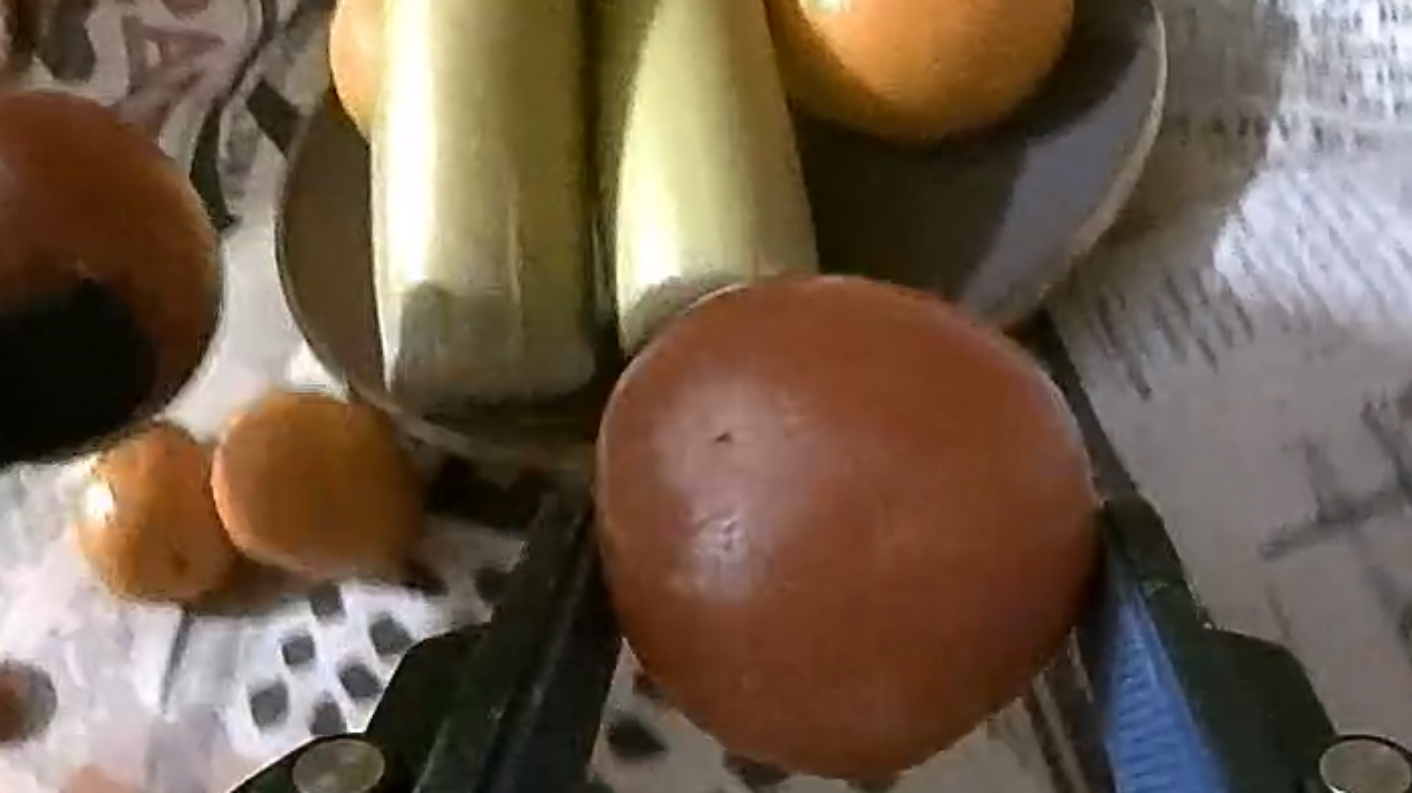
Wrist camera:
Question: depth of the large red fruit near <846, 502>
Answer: I'd estimate 3.7 in.

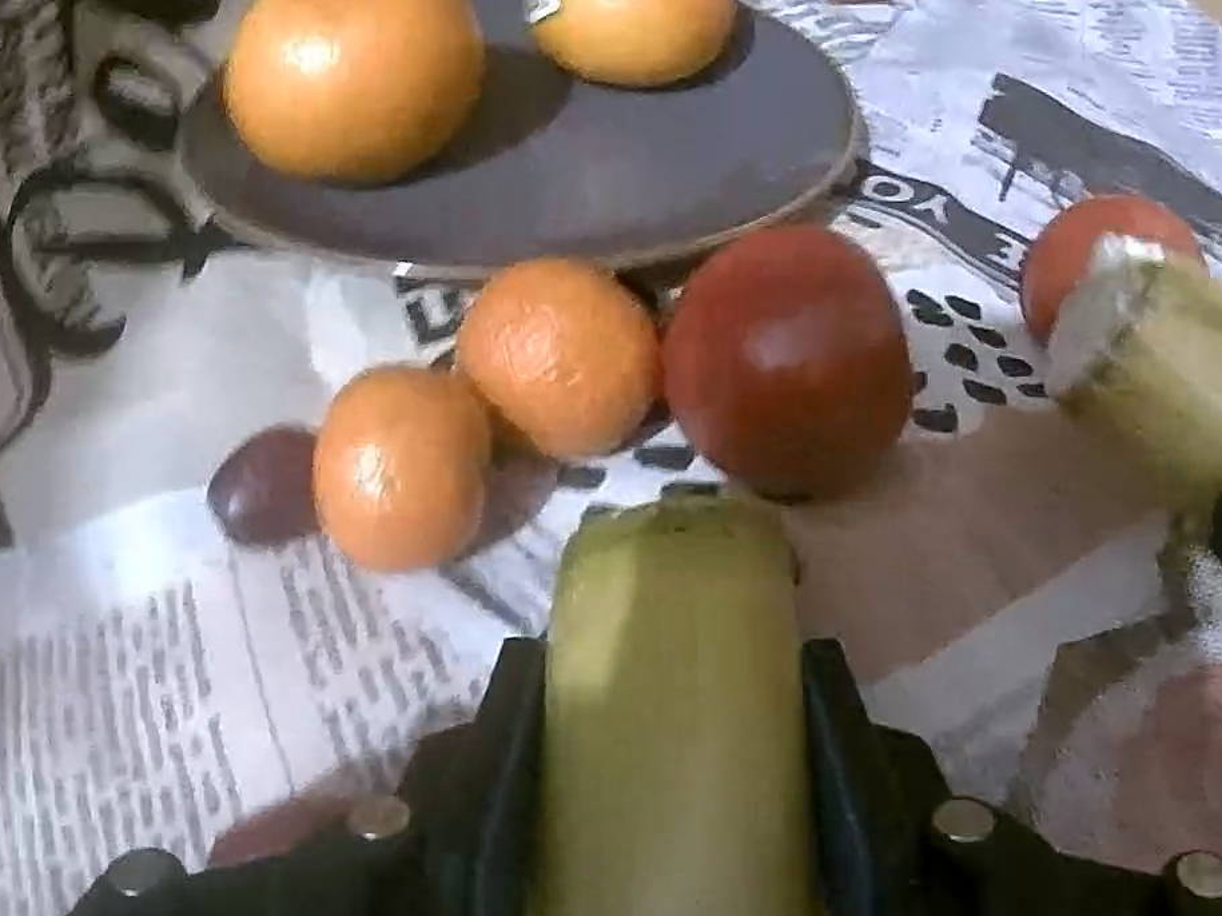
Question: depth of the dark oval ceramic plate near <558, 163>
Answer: I'd estimate 8.2 in.

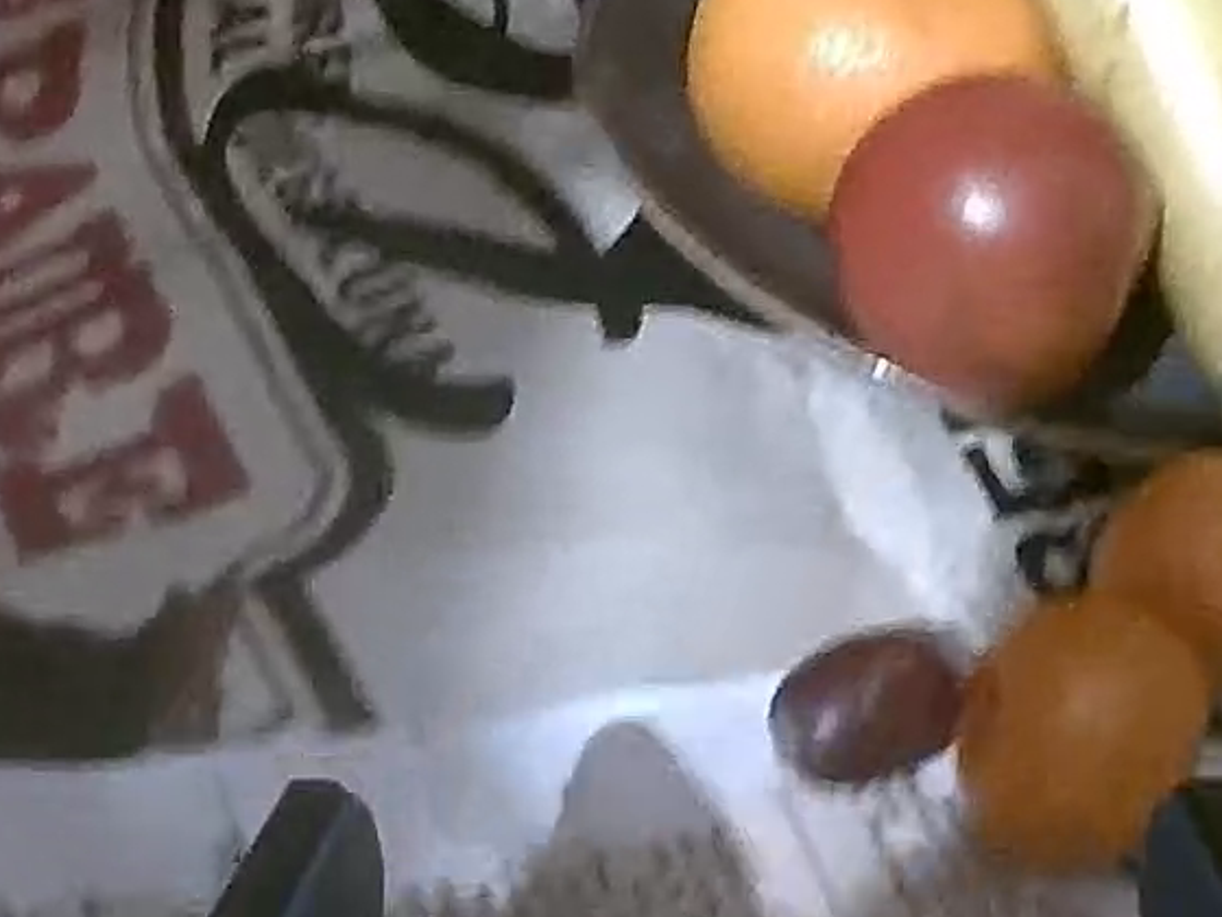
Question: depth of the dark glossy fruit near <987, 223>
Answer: I'd estimate 6.6 in.

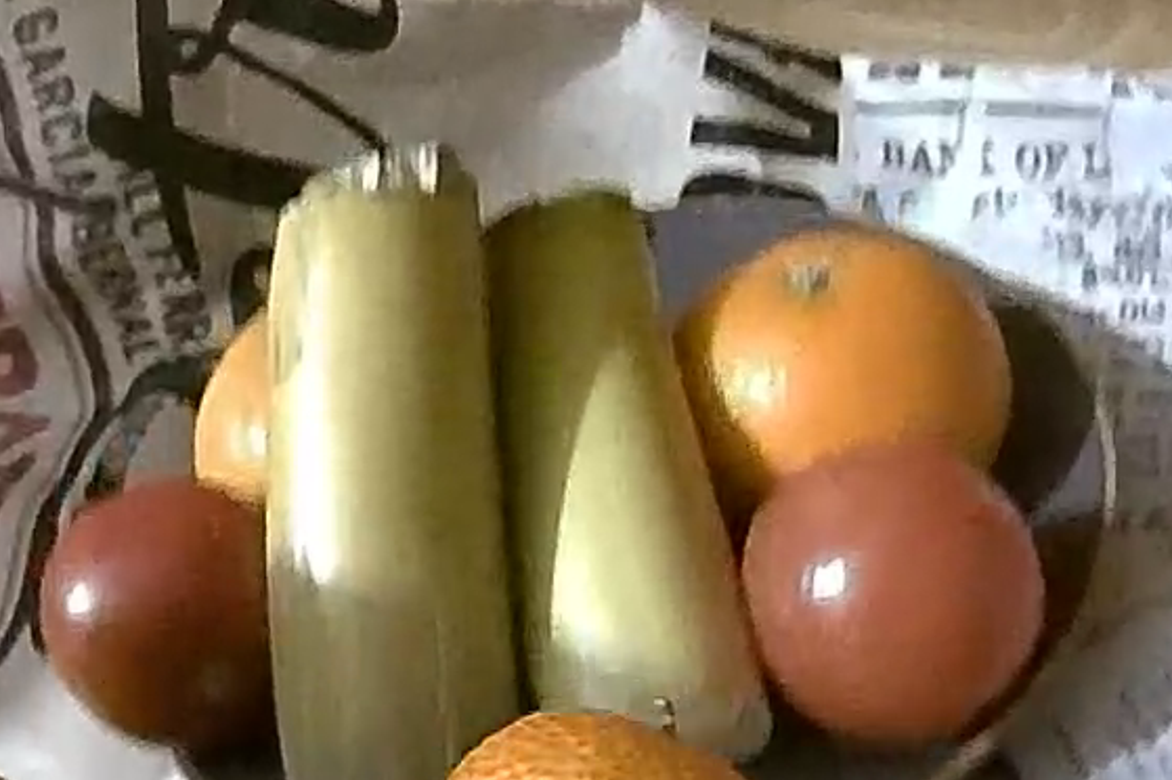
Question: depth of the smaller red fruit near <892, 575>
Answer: I'd estimate 7.1 in.

